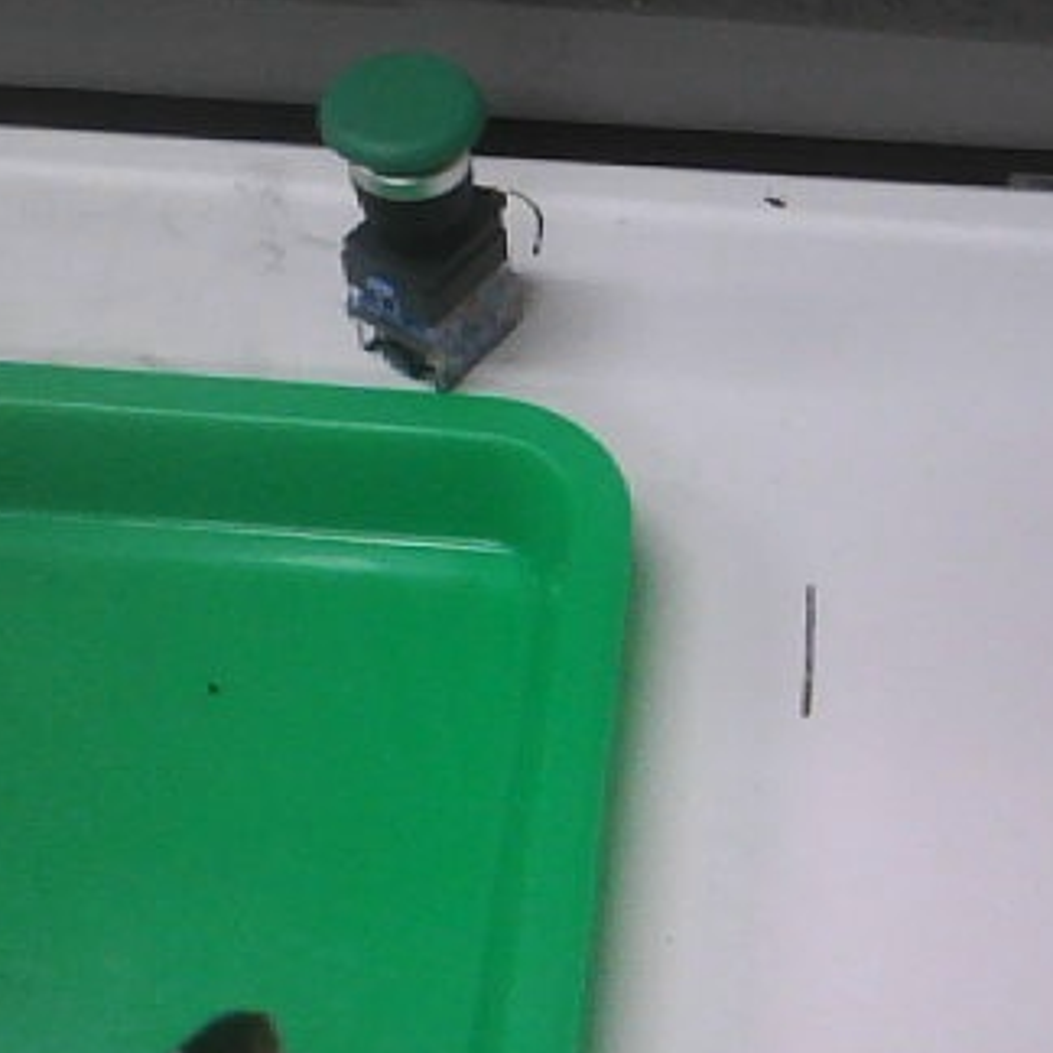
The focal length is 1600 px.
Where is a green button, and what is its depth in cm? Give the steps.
Pixel: (398, 115)
Endpoints: (320, 113), (482, 113)
Size in the image = 482 − 320 = 162 px
Actual size ≈ 3.7 cm
Distance from the camera = focal length × actual size ÷ size in the image = 1600 × 3.7 ÷ 162 = 36.5 cm
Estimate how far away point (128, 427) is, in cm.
37.4
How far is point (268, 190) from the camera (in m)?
0.460
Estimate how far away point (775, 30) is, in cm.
43.7
